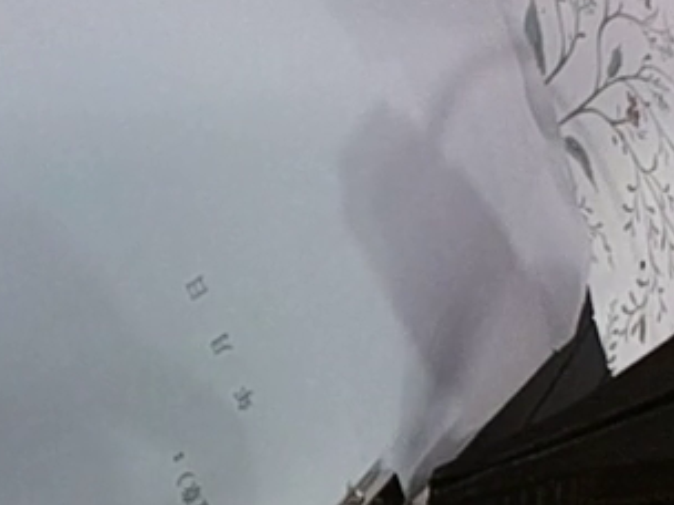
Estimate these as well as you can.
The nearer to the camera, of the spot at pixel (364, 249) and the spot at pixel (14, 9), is the spot at pixel (14, 9).
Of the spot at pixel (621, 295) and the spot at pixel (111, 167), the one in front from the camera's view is the spot at pixel (111, 167).
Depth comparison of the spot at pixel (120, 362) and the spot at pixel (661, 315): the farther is the spot at pixel (661, 315).
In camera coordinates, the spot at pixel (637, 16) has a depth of 33.8 cm.
